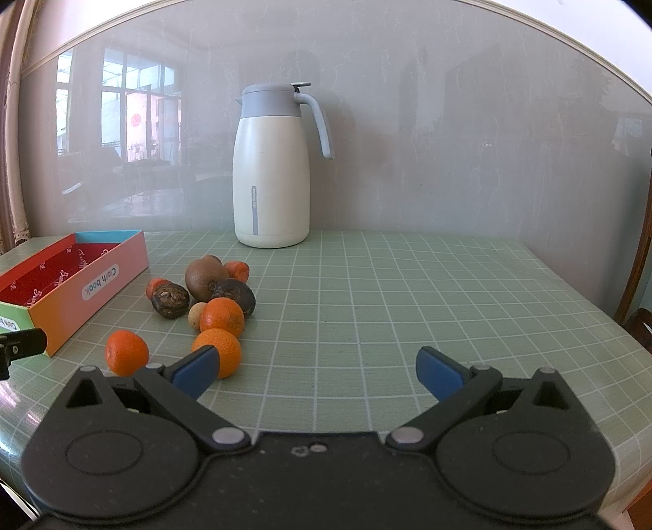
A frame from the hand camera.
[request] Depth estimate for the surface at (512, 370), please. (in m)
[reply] approximately 0.215 meters
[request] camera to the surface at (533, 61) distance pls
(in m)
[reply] approximately 0.397 meters
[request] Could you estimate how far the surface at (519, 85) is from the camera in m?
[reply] approximately 0.429 meters
